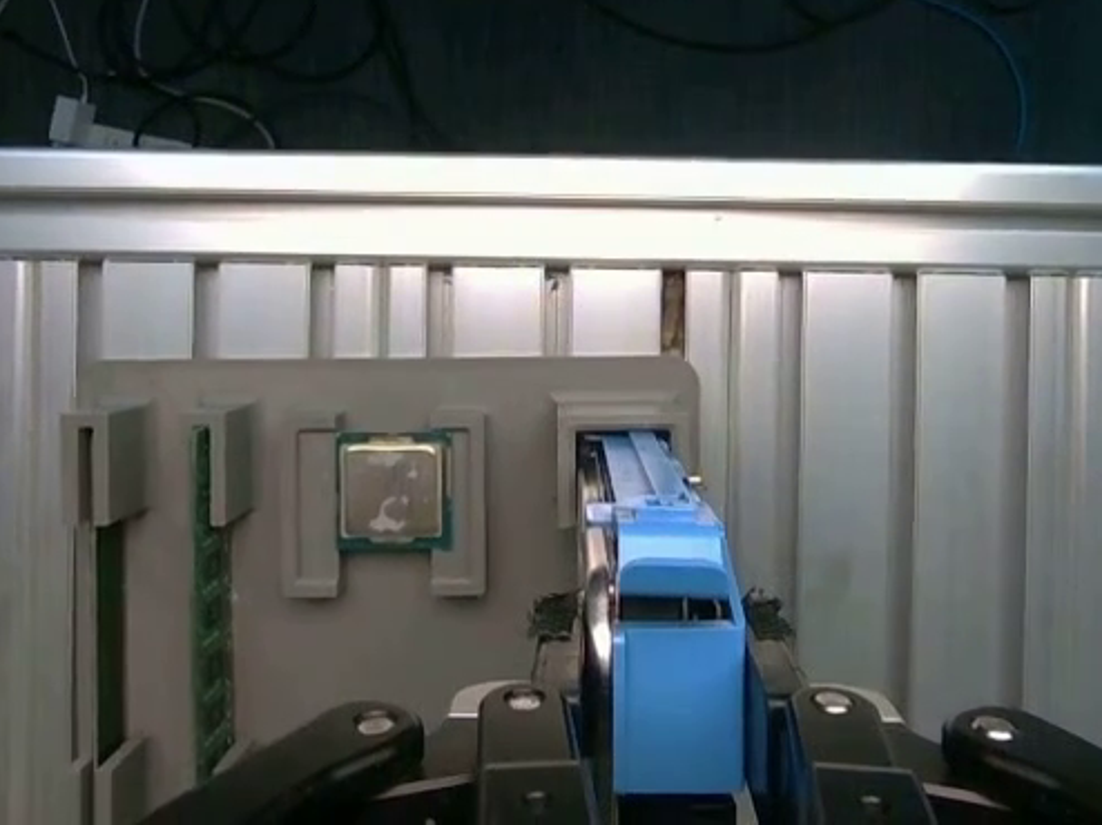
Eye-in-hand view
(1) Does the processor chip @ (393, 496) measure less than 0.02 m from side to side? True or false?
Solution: false
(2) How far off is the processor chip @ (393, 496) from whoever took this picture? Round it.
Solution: 28 cm
